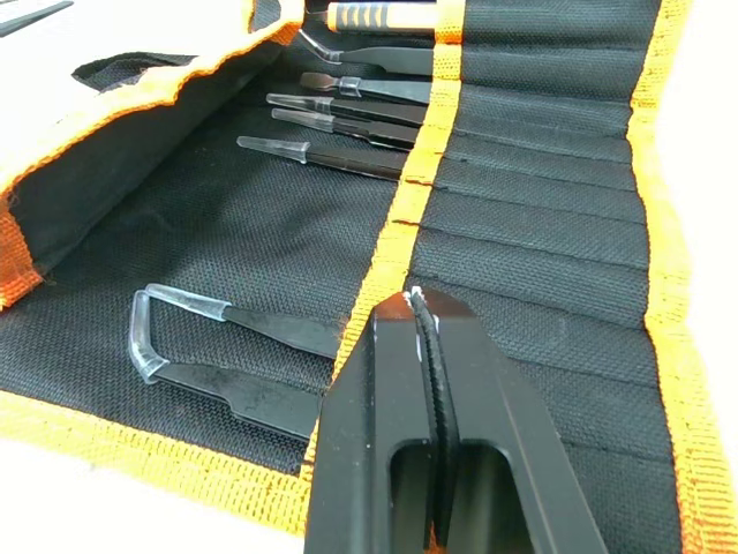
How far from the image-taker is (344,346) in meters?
0.100

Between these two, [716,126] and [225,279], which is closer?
[225,279]

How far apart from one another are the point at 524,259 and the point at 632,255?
0.027m

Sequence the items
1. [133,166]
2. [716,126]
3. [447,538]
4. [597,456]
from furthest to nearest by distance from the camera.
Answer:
[716,126] → [133,166] → [597,456] → [447,538]

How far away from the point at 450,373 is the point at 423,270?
0.047 m

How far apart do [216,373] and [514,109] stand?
0.410ft

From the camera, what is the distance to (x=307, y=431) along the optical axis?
0.284 ft

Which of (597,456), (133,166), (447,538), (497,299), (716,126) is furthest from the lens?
(716,126)

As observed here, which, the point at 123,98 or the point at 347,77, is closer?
the point at 123,98

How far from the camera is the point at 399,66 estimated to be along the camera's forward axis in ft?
0.535

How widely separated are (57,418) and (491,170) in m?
0.123

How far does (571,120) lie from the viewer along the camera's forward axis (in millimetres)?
149

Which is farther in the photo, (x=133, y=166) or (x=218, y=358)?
(x=133, y=166)

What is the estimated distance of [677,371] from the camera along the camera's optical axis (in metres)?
0.092

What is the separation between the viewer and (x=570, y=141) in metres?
0.145

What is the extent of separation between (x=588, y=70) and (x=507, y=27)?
30mm

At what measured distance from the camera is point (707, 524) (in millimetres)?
75

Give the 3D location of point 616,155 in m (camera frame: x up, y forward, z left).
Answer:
(0.036, 0.140, -0.077)

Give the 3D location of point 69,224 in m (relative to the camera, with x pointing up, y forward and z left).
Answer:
(0.012, 0.115, 0.077)

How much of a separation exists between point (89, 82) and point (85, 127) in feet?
0.290

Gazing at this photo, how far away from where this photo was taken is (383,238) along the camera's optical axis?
120 mm

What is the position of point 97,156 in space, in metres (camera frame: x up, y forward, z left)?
(0.029, 0.114, 0.069)

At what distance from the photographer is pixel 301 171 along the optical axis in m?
0.141
